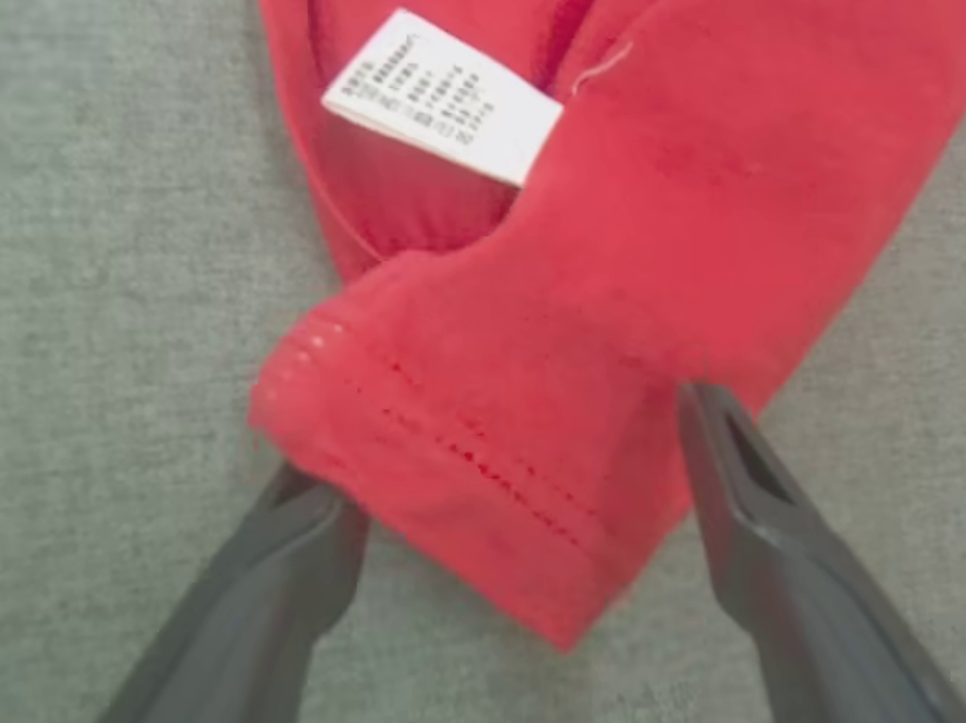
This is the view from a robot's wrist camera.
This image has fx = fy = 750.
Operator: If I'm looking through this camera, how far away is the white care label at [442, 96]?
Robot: 125 millimetres
